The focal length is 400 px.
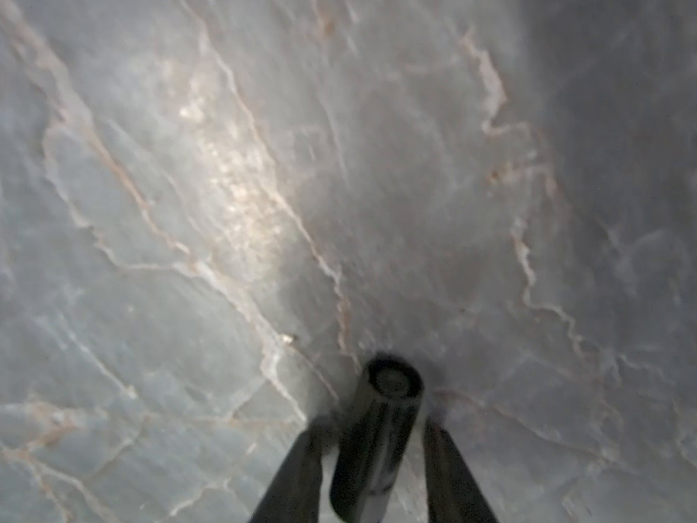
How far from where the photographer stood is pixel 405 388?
0.088 metres

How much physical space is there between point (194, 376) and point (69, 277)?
0.107ft

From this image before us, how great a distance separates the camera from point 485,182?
69 millimetres

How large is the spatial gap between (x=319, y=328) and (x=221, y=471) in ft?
0.166

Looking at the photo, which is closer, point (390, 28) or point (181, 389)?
point (390, 28)

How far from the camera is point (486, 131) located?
65mm

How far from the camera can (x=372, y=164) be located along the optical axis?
0.070 m

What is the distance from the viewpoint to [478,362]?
3.41 inches

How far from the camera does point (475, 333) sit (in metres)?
0.084

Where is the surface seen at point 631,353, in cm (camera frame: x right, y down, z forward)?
(5.9, 1.8, 8.2)

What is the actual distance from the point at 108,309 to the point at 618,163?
104 millimetres

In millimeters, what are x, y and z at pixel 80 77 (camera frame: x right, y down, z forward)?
(-46, -30, 69)

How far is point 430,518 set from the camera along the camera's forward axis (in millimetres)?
94

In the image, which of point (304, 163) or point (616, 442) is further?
point (616, 442)

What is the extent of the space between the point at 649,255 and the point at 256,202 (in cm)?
7.5

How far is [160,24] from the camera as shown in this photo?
0.209ft
